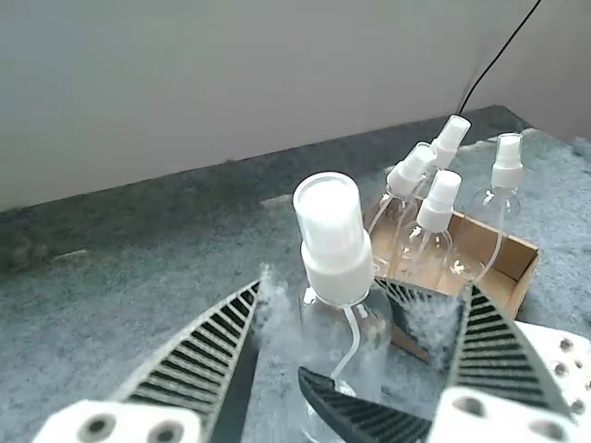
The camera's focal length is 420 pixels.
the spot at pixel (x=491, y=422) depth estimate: 0.076 m
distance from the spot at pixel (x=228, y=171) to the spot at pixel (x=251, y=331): 0.433 m
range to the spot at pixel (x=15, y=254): 0.405 m
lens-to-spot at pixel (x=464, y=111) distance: 0.699 m
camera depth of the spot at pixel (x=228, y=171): 0.528 m
